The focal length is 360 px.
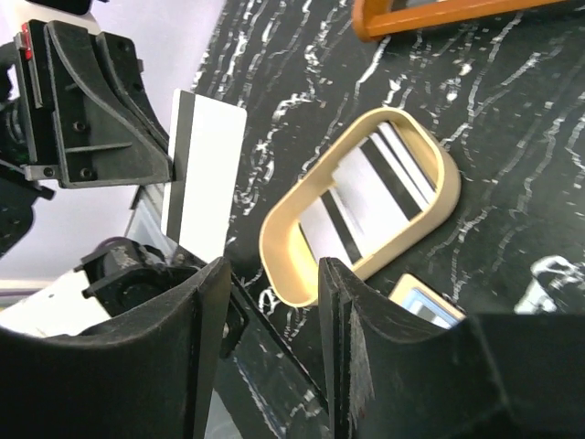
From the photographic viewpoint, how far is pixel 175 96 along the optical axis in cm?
18.9

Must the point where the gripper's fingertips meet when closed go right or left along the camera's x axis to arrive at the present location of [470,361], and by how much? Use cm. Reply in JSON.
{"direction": "right", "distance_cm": 2.8}

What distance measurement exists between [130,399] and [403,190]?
0.244 metres

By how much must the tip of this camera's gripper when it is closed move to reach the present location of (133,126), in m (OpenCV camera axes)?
(-0.083, -0.072, 0.055)

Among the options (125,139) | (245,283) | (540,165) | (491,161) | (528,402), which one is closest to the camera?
(528,402)

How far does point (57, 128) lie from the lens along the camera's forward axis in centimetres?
22.1

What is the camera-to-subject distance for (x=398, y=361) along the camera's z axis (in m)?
0.055

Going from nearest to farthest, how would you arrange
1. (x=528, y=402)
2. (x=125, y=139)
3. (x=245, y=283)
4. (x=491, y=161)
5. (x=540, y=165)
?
(x=528, y=402), (x=125, y=139), (x=540, y=165), (x=491, y=161), (x=245, y=283)

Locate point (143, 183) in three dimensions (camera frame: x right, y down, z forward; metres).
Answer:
(-0.087, -0.023, 0.207)

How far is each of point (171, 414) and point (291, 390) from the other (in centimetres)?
31.9

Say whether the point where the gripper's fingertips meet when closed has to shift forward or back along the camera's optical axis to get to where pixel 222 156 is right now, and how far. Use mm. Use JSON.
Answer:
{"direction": "forward", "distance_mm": 28}

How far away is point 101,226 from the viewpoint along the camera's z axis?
686 millimetres

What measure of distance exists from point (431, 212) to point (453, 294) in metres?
0.068

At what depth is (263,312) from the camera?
16.04 inches

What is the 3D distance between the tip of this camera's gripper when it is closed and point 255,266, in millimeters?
284

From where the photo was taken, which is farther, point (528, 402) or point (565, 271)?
point (565, 271)

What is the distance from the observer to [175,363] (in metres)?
0.079

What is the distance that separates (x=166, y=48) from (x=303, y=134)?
33.2 cm

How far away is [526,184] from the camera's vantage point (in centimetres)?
24.2

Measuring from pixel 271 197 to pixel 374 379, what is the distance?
0.364 meters

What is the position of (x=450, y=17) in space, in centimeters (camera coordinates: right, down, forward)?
(11.9, -15.5, 27.0)

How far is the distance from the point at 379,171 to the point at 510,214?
9.7 centimetres

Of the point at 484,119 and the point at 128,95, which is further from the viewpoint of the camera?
the point at 484,119

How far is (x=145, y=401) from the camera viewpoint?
0.063 m

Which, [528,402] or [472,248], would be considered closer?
[528,402]

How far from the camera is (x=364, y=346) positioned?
0.251 feet

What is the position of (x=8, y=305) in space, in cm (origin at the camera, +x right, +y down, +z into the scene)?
(-46.9, 13.5, 58.7)
